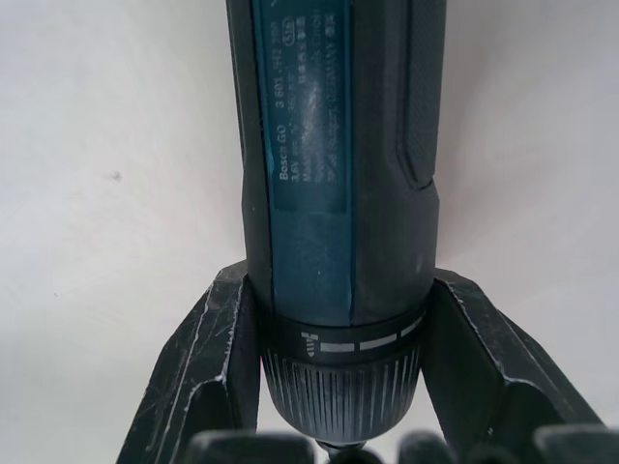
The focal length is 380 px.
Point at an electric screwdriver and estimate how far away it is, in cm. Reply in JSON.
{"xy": [338, 76], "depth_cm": 5.6}
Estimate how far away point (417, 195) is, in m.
0.07
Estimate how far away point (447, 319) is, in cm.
7.5
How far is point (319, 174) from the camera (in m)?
0.06
